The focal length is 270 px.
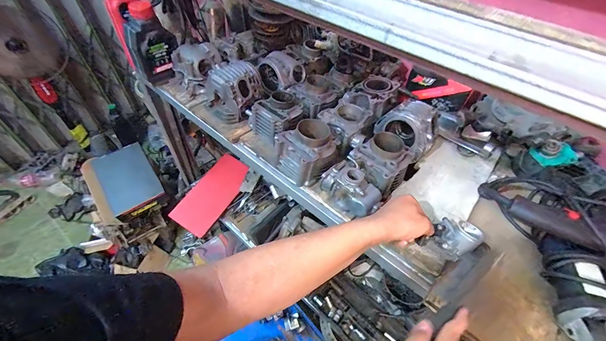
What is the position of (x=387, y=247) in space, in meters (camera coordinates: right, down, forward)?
(0.159, 0.144, 0.515)

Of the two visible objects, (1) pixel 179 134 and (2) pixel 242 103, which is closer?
(2) pixel 242 103

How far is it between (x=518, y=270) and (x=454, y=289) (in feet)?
0.590

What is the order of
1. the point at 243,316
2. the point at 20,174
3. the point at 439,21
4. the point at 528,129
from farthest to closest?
1. the point at 20,174
2. the point at 528,129
3. the point at 243,316
4. the point at 439,21

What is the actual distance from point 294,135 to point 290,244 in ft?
0.883

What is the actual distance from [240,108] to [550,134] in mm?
693

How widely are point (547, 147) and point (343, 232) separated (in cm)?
54.6

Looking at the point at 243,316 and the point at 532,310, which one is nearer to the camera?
the point at 243,316

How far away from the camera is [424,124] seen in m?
0.604

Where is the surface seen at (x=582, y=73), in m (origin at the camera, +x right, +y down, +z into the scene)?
(0.195, -0.068, 0.191)

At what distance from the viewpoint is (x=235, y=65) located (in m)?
0.672

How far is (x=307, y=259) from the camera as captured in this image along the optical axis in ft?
1.219

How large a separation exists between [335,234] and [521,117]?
1.701 ft

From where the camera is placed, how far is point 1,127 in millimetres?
1697

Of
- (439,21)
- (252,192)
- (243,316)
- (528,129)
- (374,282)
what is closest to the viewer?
(439,21)

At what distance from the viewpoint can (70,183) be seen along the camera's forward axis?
1.798m

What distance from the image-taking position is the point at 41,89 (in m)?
1.562

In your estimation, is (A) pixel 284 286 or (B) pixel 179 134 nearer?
(A) pixel 284 286

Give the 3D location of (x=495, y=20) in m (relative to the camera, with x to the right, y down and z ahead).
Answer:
(0.157, -0.122, 0.224)

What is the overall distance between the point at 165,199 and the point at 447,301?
54.40 inches

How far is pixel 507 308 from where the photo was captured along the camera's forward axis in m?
0.436

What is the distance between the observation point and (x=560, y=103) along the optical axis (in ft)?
0.658

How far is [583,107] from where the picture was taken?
0.638 feet
